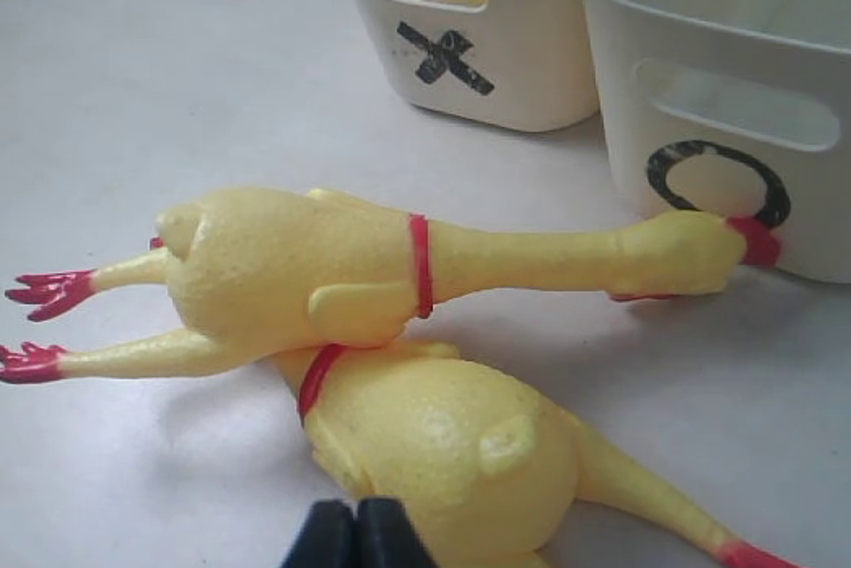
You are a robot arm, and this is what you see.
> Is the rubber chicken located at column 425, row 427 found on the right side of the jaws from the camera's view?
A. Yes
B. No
A
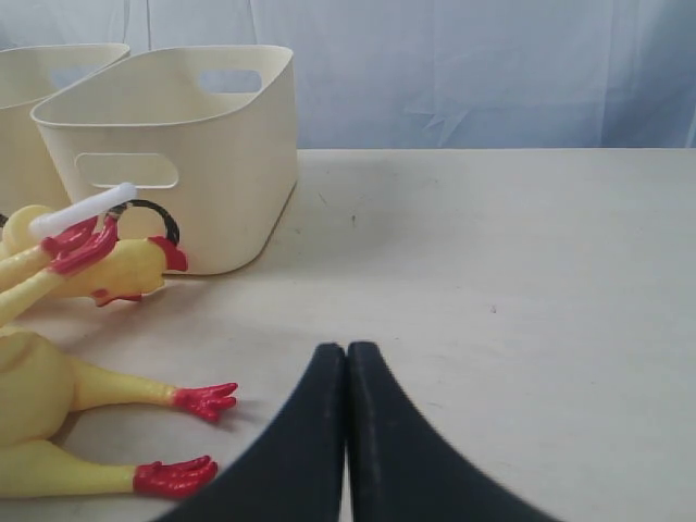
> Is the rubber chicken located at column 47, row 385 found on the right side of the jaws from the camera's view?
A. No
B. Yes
A
